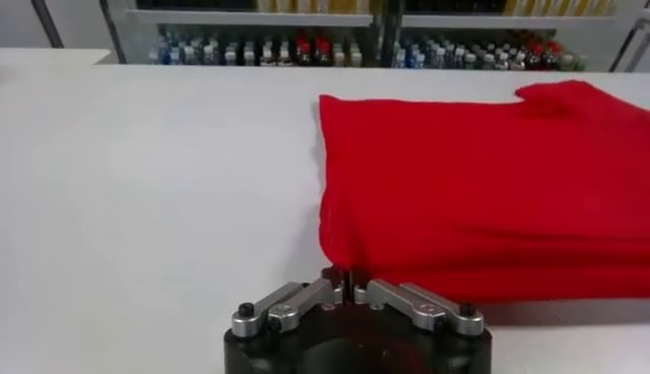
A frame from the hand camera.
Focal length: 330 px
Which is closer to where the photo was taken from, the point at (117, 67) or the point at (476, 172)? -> the point at (476, 172)
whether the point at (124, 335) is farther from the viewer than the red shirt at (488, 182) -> no
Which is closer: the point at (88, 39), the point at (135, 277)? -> the point at (135, 277)
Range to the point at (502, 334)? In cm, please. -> 23.4 cm
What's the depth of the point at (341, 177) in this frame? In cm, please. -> 33.5 cm
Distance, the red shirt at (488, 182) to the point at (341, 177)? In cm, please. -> 15.4 cm
